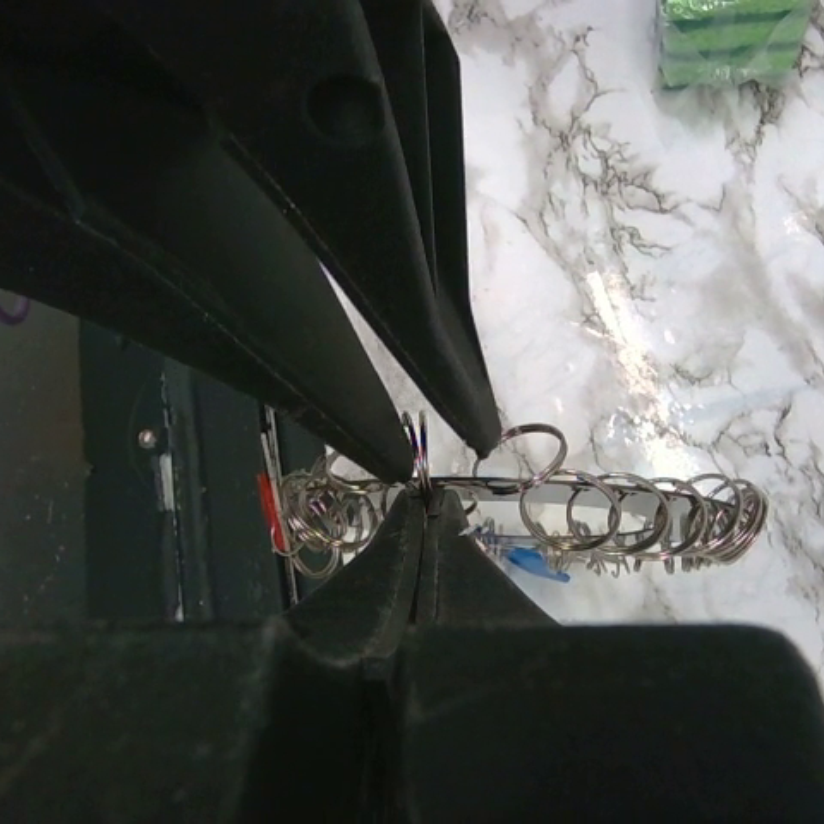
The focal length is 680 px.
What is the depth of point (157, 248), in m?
0.084
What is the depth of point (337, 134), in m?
0.075
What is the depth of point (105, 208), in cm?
7.8
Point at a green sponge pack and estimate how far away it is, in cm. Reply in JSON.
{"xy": [718, 42], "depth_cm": 36.3}
